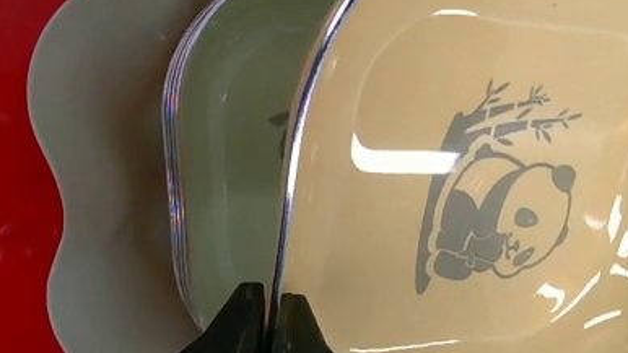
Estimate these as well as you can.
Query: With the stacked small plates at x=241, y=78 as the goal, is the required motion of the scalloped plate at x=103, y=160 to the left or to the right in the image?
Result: right
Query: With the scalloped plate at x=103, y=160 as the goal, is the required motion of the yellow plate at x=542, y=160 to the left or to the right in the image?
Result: left
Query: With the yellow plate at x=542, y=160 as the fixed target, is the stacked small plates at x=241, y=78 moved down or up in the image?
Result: down
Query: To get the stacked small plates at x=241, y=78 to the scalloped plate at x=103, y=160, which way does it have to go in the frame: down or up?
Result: down
